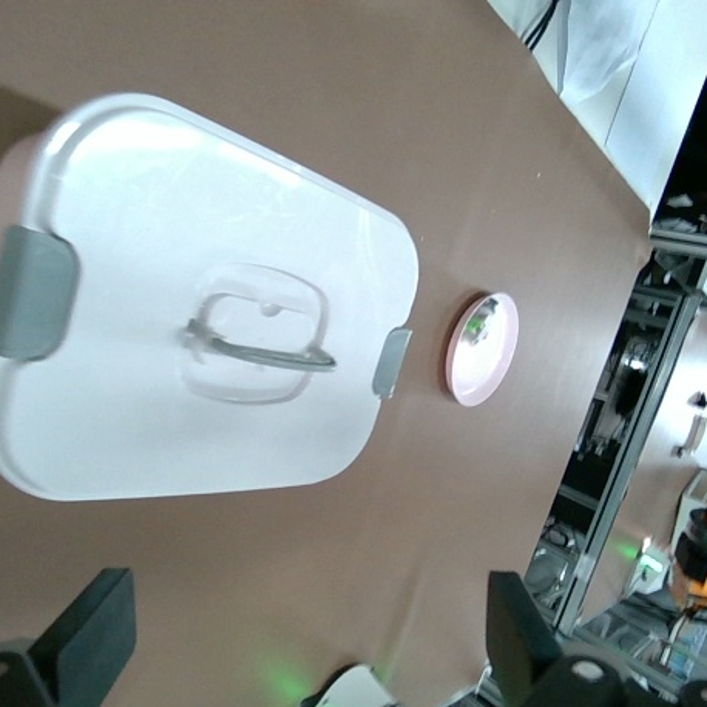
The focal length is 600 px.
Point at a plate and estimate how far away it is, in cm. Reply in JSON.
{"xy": [485, 338], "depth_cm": 92.1}
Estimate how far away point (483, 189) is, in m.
0.826
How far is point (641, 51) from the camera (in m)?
1.053
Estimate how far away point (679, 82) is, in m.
1.221
